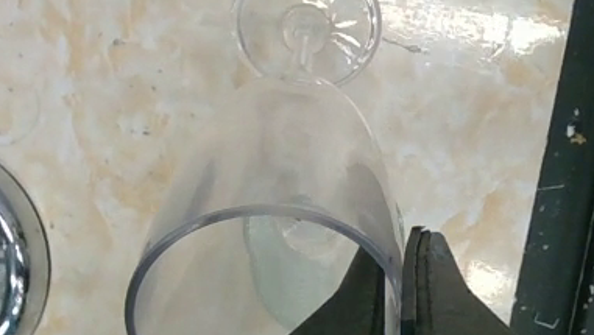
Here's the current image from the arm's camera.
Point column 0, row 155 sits 40.0 cm from the camera.
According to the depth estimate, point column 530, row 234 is 38.4 cm from the camera.
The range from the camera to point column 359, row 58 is 37.7 cm.
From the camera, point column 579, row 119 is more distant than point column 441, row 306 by 28.2 cm.
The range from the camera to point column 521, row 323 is 38.5 cm.
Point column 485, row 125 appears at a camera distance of 37.1 cm.
